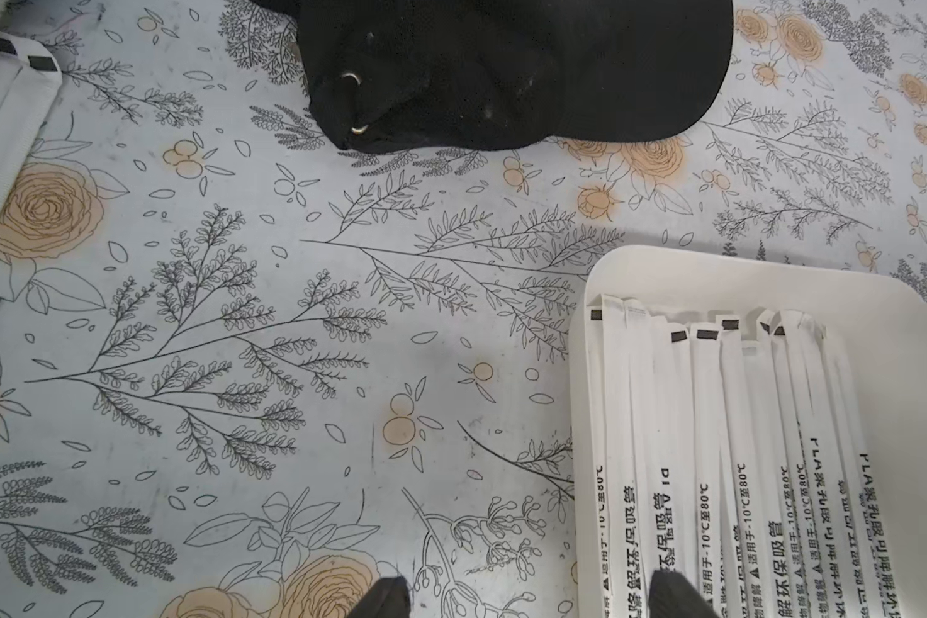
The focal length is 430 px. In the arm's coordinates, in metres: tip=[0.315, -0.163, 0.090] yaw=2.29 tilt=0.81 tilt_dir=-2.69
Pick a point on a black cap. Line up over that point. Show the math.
Black cap: at (462, 58)
Where the gripper would land: (470, 548)
Error right in the picture ≈ -0.013 m
Error up in the picture ≈ 0.191 m
Picture right, in the arm's axes = (cos(yaw), sin(yaw)) = (cos(2.29), sin(2.29)) = (-0.659, 0.752)
Picture up, in the arm's axes = (-sin(yaw), cos(yaw)) = (-0.752, -0.659)
Move = error right * picture right + error up * picture up = -0.013 * (-0.659, 0.752) + 0.191 * (-0.752, -0.659) = (-0.135, -0.136) m
Target = tip + move = (0.315, -0.163) + (-0.135, -0.136) = (0.180, -0.299) m
Length of the move = sqrt((-0.135)^2 + (-0.136)^2) = 0.192 m
Already lined up (within 0.02 m)? 0.192 >= 0.02, so no
